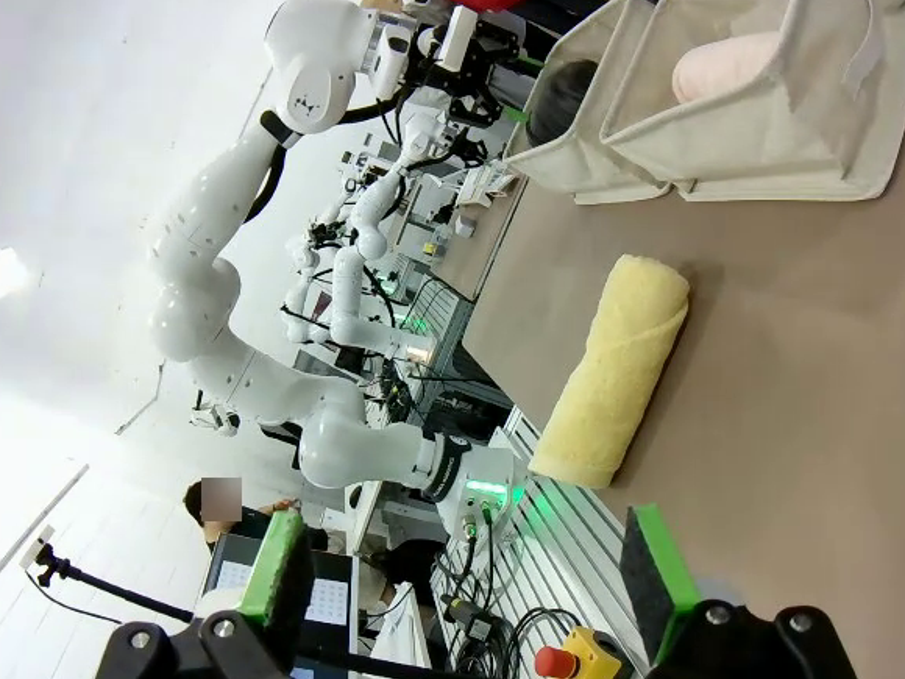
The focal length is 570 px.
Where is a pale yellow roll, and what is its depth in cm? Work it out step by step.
Position in the image: (603, 403)
Edge pixels: (569, 481), (660, 263)
Size in the image = sqrt((660 - 569)^2 + (481 - 263)^2) = 236 px
True size: about 21.1 cm
Depth = focal length * true size / size in the image = 570 * 21.1 / 236 = 51.0 cm
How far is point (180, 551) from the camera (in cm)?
296.8
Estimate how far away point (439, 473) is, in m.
1.022
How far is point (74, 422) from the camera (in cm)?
359.2
